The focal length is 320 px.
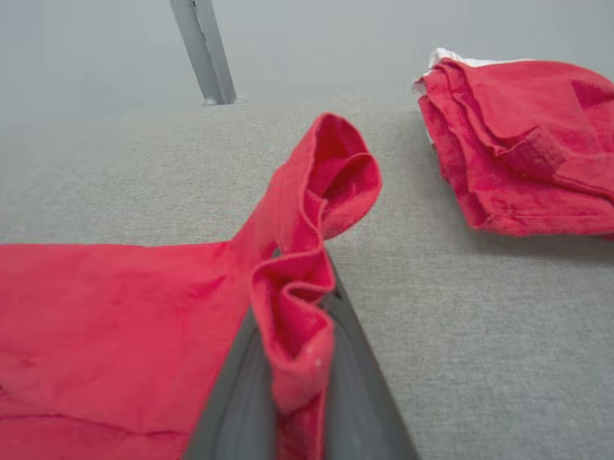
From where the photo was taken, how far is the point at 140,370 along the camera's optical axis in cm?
14.5

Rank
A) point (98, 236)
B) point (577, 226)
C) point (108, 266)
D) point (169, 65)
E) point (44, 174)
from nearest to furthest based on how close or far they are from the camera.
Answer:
point (577, 226), point (108, 266), point (98, 236), point (44, 174), point (169, 65)

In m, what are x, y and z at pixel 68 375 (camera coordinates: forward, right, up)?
(0.144, -0.116, -0.071)

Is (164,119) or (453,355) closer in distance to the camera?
(453,355)

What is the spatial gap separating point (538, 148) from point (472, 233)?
0.061 metres

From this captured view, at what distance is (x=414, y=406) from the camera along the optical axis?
0.461 ft

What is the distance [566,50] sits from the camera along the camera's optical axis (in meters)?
0.558

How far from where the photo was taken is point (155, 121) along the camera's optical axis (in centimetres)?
34.7

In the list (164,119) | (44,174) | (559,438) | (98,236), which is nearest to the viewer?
(559,438)

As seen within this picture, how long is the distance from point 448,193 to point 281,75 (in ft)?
1.662

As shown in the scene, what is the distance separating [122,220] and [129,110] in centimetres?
59.5

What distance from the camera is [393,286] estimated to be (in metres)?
0.178

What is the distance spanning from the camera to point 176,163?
275 mm

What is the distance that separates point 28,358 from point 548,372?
25.3 cm

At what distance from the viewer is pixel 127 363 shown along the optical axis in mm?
148

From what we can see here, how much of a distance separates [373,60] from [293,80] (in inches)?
6.05

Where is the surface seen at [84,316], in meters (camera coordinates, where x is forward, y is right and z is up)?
(0.163, -0.121, -0.047)

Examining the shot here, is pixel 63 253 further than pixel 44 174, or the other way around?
pixel 44 174

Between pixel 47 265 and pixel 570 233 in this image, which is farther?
pixel 47 265

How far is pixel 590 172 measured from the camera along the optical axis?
16.3 cm

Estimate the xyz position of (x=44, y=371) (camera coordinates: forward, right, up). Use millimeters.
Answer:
(144, -129, -70)

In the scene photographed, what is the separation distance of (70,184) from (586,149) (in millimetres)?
392

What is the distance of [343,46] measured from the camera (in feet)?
1.881
